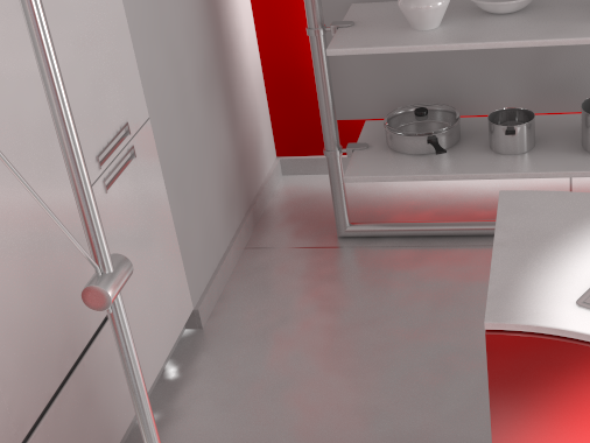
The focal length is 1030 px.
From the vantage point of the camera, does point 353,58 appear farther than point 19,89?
Yes

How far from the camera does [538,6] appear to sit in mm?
3832

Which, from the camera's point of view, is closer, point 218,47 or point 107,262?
point 107,262

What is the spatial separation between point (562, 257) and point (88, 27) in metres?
1.57

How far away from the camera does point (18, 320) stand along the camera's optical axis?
2.69 m

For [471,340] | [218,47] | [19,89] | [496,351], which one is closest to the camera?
[496,351]

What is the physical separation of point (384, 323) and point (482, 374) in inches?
19.1

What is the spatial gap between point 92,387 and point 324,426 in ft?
2.45

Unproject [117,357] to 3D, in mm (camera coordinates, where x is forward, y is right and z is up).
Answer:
(3246, -547, -421)

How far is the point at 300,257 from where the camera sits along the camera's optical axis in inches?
169

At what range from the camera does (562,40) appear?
3.50 meters

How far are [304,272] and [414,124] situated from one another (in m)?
0.74

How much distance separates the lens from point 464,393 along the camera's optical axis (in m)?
3.35

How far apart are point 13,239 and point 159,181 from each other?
0.96m

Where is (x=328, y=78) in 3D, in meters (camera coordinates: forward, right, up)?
(4.03, 0.13, 0.55)

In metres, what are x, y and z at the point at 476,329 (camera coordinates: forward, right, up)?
(3.66, 0.65, -0.39)

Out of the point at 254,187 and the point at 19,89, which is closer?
the point at 19,89

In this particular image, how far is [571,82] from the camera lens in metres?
4.16

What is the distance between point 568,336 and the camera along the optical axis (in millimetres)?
2111

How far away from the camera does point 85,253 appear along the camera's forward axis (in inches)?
25.7

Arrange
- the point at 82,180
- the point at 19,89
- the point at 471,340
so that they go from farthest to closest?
the point at 471,340, the point at 19,89, the point at 82,180

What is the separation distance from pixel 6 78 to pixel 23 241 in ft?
1.36

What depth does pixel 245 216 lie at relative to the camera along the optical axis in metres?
4.49
